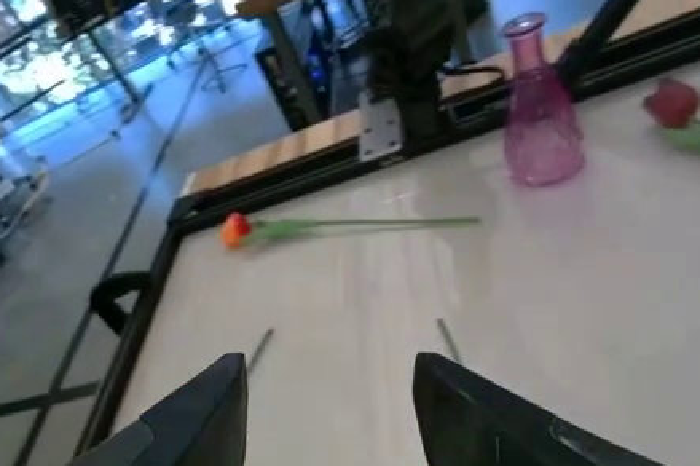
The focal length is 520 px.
How far apart sideways are the gripper tips and the pink vase at pixel column 544, row 157, and in what direction in cm? Reply in plain English.
=> 22.3 centimeters to the right.
Compute the distance along the gripper's forward axis from the finger tips to the pink vase at pixel column 544, row 157. I need it in cm. Reply in plain English.
=> 37.7 centimeters along the approach axis.
vertical distance from gripper axis to the pink vase at pixel column 544, row 157 (gripper frame) in cm? Reply in plain English.
=> About 1.0 centimeters up.
